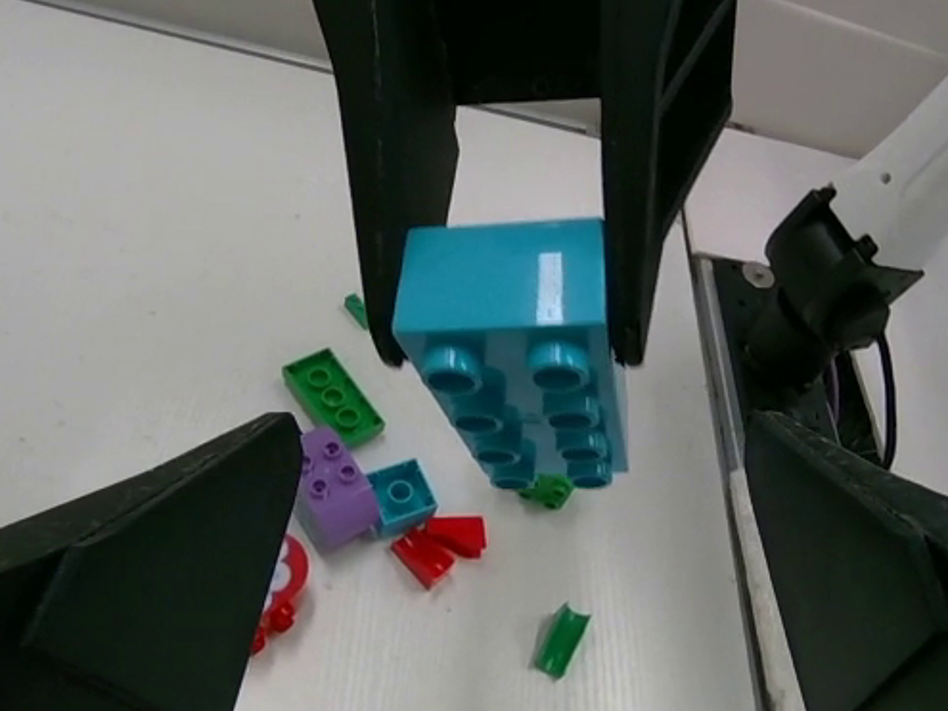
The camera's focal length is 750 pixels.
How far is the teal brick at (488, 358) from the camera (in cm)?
11.4
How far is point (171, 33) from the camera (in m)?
0.624
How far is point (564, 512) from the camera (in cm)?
45.4
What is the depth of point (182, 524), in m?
0.106
